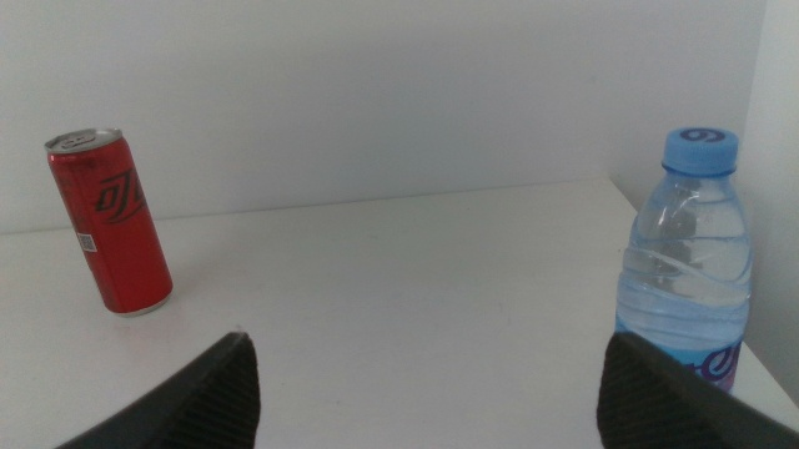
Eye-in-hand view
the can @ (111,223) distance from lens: 43.7 centimeters.
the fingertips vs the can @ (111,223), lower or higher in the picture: Lower.
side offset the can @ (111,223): 22.8 centimeters left.
